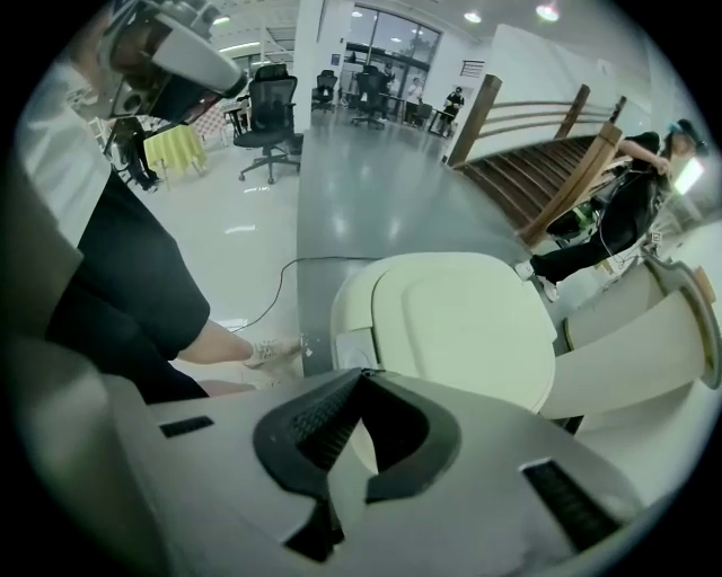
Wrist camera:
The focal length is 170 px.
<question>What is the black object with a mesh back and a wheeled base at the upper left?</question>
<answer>An office chair.</answer>
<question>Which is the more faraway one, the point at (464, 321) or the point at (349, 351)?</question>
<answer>point at (464, 321)</answer>
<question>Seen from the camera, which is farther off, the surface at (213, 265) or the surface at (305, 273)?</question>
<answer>surface at (213, 265)</answer>
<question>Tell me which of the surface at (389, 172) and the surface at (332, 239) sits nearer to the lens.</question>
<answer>surface at (332, 239)</answer>
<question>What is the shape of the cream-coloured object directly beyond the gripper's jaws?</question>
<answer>It has a broad, flat shape with rounded corners.</answer>
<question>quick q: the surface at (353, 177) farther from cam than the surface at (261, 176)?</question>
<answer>Nope.</answer>
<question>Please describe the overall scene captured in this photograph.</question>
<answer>The photograph shows a bright indoor workspace with a glossy floor, seen through a fisheye lens with a gripper in the foreground. A pale, rounded lid-like object lies just beyond the gripper, and people stand on both sides of the view. Office chairs, cloth-covered tables and large windows are visible farther back.</answer>
